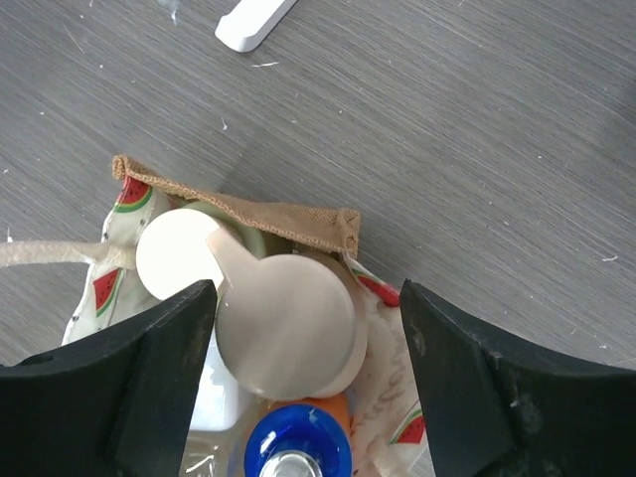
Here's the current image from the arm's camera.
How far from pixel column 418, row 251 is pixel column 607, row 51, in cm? 23.7 cm
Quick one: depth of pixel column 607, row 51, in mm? 332 mm
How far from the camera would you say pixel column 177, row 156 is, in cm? 35.7 cm
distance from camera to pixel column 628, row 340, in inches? 12.4 in
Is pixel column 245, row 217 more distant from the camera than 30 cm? no
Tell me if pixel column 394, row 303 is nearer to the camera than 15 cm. no
